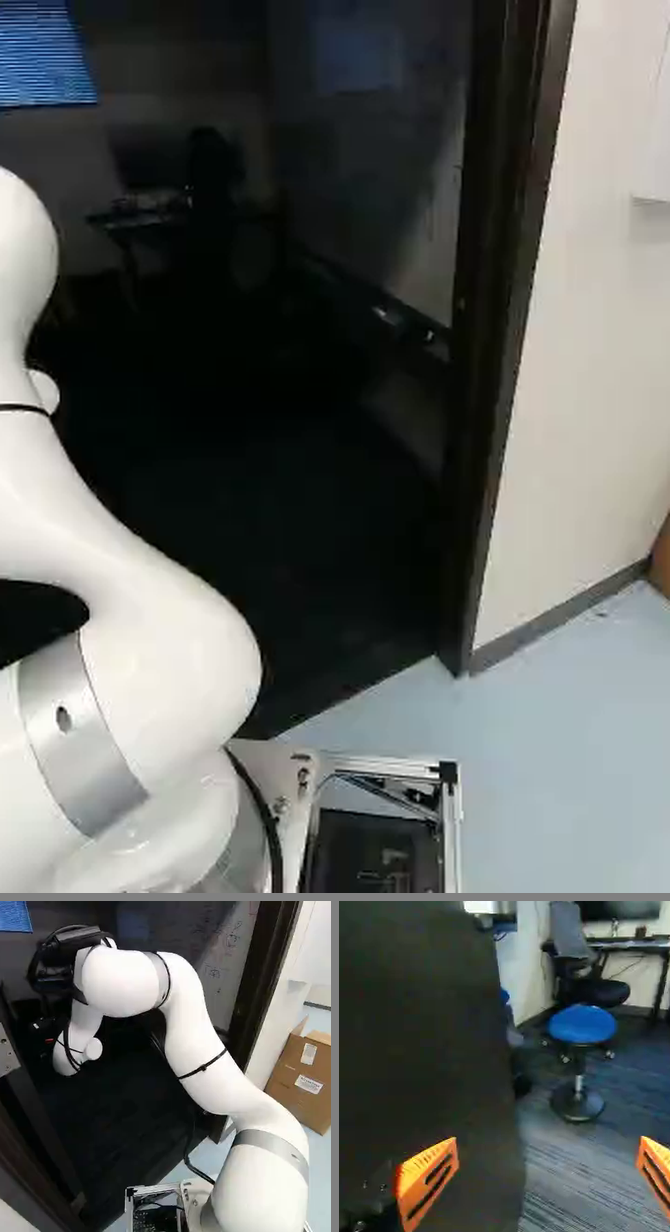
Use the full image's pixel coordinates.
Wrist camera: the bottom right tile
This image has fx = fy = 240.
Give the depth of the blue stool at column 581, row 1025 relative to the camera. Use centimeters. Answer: 109.7 centimeters
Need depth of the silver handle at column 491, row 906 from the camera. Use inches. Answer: 18.6 inches
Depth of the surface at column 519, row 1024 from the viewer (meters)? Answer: 2.614 meters
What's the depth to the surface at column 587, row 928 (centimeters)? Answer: 269.6 centimeters
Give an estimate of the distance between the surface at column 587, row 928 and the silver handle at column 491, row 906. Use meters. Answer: 2.712 meters
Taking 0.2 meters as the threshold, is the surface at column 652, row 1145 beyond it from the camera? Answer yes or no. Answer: No
